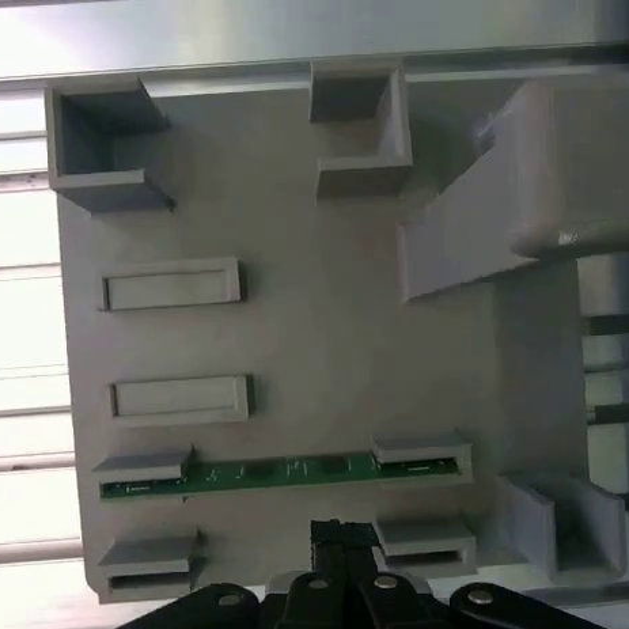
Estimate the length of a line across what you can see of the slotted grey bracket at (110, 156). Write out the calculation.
Actual span ≈ 4.9 cm
Edge pixels: (106, 80), (113, 211)
Span in the image = √((113 − 106)² + (211 − 80)²) = 131 px
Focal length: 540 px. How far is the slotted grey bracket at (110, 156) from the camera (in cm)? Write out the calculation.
Depth = focal length × actual span ÷ span in the image = 540 × 4.9 ÷ 131 = 20.2 cm
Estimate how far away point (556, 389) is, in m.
0.228
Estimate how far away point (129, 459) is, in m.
0.214
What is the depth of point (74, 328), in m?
0.222
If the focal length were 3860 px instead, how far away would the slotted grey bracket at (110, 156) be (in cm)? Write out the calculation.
Depth = focal length × actual span ÷ span in the image = 3860 × 4.9 ÷ 131 = 144.4 cm
